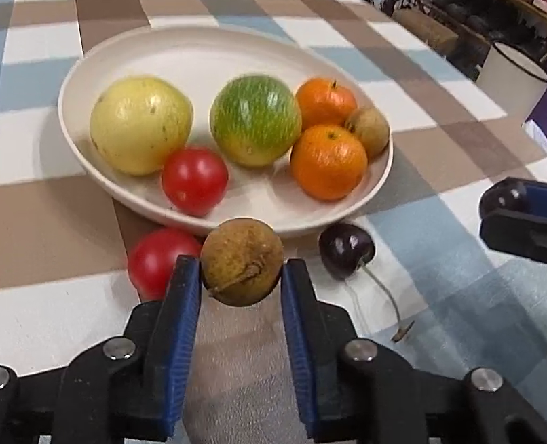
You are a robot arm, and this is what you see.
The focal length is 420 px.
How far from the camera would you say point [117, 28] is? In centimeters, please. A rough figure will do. 37
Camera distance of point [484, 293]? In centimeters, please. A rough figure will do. 25
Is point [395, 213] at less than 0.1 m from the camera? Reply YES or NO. NO
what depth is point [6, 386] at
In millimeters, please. 63
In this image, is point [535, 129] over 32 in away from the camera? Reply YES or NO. YES
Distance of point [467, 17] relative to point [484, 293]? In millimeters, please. 1803
